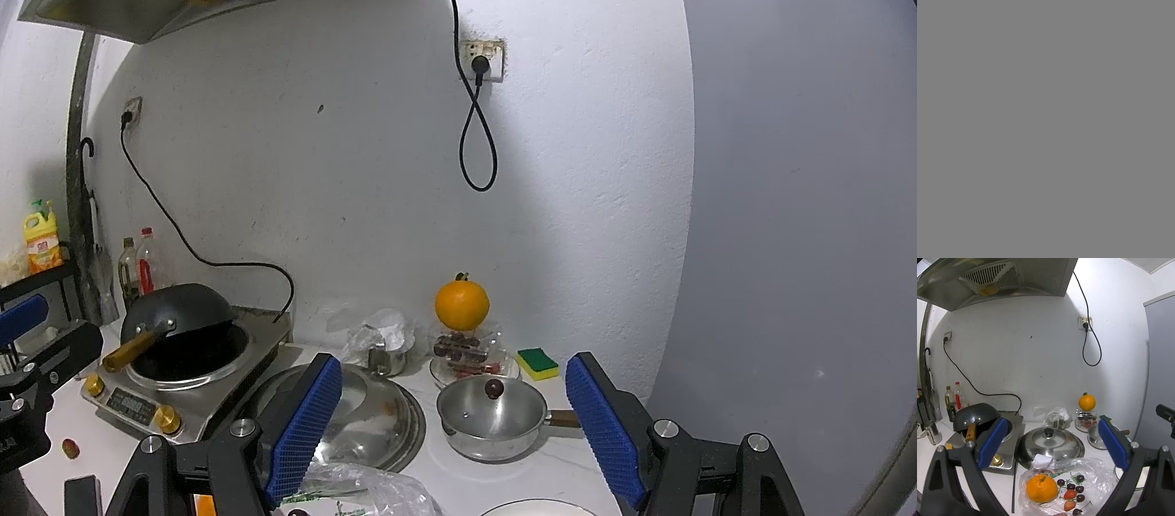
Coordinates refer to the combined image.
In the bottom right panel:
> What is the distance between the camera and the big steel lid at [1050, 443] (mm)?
~469 mm.
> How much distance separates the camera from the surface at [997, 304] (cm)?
~62.3 cm.
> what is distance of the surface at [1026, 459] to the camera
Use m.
~0.423 m.
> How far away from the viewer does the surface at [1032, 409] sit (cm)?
~76.8 cm.
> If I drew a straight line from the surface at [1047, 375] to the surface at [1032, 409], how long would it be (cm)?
~23.9 cm.
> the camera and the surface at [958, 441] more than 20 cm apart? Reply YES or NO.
YES.
